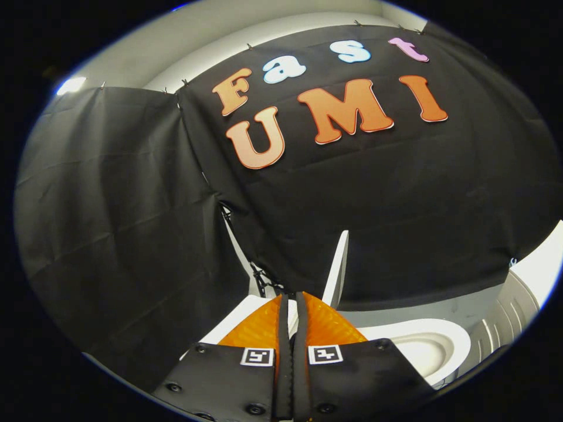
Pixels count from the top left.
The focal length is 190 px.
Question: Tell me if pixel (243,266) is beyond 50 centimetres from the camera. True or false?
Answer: true

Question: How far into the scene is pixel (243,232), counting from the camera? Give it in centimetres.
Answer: 129.0 centimetres

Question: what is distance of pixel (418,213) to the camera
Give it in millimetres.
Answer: 725 millimetres

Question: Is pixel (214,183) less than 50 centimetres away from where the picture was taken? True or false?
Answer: false

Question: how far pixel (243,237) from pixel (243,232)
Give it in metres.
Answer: 0.036 metres

